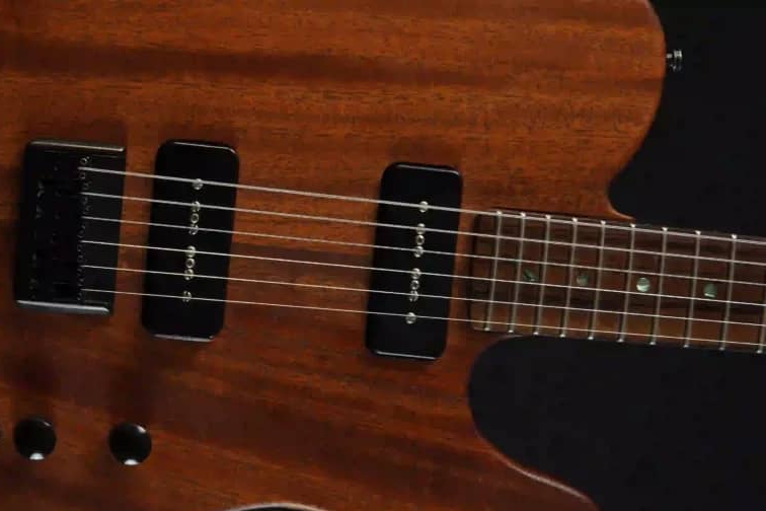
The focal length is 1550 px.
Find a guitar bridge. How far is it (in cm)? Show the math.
Pixel: (68, 227)
Opposite edges: (64, 310), (74, 142)
Apparent size = √((74 - 64)² + (310 - 142)²) = 168 px
Real size ≈ 7.3 cm
Depth = focal length × real size / apparent size = 1550 × 7.3 / 168 = 67.4 cm
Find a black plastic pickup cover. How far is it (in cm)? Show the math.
Pixel: (190, 240)
Opposite edges: (179, 338), (199, 142)
Apparent size = √((199 - 179)² + (338 - 142)²) = 197 px
Real size ≈ 8.6 cm
Depth = focal length × real size / apparent size = 1550 × 8.6 / 197 = 67.7 cm
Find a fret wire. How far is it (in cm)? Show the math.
Pixel: (517, 277)
Opposite edges: (512, 333), (523, 212)
Apparent size = √((523 - 512)² + (333 - 212)²) = 121 px
Real size ≈ 5.5 cm
Depth = focal length × real size / apparent size = 1550 × 5.5 / 121 = 70.5 cm
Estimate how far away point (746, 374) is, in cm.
89.8
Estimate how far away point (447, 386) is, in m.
0.702
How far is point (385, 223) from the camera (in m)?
0.689
